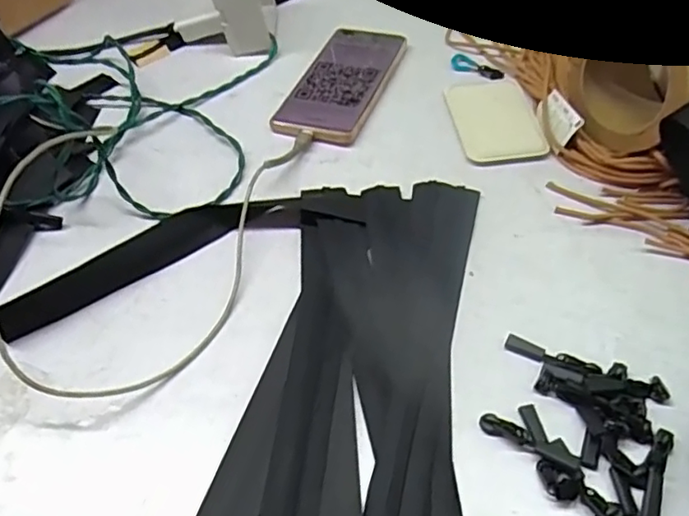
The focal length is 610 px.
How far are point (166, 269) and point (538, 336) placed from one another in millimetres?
260

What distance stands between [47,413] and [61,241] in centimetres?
14.7

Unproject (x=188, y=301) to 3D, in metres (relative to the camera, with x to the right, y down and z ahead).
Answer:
(-0.106, 0.029, 0.416)

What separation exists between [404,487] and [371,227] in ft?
0.622

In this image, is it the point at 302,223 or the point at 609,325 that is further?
the point at 302,223

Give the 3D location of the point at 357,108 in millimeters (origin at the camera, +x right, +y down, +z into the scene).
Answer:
(11, -130, 532)

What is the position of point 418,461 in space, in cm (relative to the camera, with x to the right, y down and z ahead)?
(4.0, 11.1, 33.4)

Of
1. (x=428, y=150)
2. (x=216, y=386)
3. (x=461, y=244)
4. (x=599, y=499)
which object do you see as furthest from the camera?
(x=428, y=150)

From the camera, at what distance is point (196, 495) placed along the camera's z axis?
1.080 ft

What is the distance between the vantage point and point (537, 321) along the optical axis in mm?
397

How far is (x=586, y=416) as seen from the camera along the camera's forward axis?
1.149ft

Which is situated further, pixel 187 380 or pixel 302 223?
pixel 302 223

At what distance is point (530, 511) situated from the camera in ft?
1.052

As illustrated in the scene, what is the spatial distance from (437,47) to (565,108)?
0.167m

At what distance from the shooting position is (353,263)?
426 millimetres

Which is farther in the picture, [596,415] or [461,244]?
[461,244]

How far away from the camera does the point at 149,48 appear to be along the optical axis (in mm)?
623

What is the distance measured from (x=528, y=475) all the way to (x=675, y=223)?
8.79 inches

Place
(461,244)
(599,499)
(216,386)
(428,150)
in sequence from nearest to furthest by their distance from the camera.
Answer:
(599,499), (216,386), (461,244), (428,150)

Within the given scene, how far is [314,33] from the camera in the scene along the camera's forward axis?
2.080ft

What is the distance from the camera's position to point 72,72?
0.591 meters

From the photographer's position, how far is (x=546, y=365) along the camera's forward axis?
368 mm

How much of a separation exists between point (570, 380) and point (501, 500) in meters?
0.080
